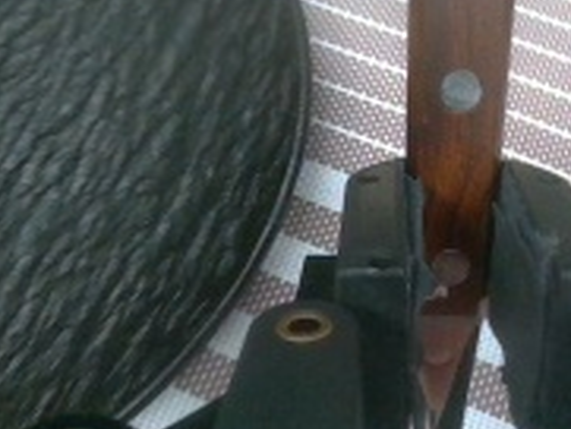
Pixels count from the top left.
Q: Could you tell me how far apart point (115, 102) and the reddish-brown wooden handle @ (459, 45) really are (mm)? Answer in a sentence.
A: distance from point (115, 102) to the reddish-brown wooden handle @ (459, 45) is roughly 125 mm
Q: Could you tell me how far apart point (74, 288) and point (534, 244) really are (mm)? Tell me briefly.
A: distance from point (74, 288) to point (534, 244) is roughly 119 mm
Q: Could you tell me how far apart point (257, 48) and point (358, 257) really are (mm)? Tell me briefly.
A: distance from point (257, 48) to point (358, 257) is roughly 119 mm
Q: Could you tell me how far apart point (541, 74) and point (272, 257) really are (mm)? Tell me briefly.
A: distance from point (541, 74) to point (272, 257) is roughly 97 mm
Q: Is it the reddish-brown wooden handle @ (459, 45) or point (115, 102) that's closer to the camera? Answer in a sentence.
A: Out of the reddish-brown wooden handle @ (459, 45) and point (115, 102), closest to the camera is the reddish-brown wooden handle @ (459, 45).
